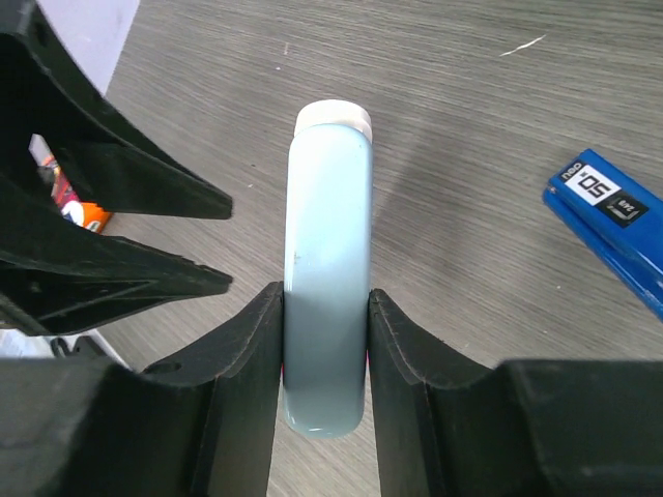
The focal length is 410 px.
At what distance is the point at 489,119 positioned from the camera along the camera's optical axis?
9.84 inches

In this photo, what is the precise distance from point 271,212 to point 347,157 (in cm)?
20.7

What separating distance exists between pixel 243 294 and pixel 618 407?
1.042ft

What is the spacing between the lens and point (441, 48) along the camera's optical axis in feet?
0.886

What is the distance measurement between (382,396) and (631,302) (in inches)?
6.79

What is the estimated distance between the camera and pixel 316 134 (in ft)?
0.422

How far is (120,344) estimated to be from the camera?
0.409 metres

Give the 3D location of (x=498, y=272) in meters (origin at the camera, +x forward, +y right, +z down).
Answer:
(0.238, 0.098, 0.015)

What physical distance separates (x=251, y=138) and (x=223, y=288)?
19.0cm

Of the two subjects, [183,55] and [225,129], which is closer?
[225,129]

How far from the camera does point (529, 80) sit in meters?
0.240

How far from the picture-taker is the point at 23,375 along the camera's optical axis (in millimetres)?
33

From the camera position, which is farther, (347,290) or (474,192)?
(474,192)

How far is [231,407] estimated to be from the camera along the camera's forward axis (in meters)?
0.070

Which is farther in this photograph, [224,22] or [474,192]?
[224,22]

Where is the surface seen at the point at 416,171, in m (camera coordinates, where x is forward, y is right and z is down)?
(0.270, 0.056, -0.051)

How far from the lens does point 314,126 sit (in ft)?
0.429

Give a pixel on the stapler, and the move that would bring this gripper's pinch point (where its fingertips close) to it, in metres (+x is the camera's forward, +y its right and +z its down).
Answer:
(611,228), offset (0.028, 0.126, -0.027)
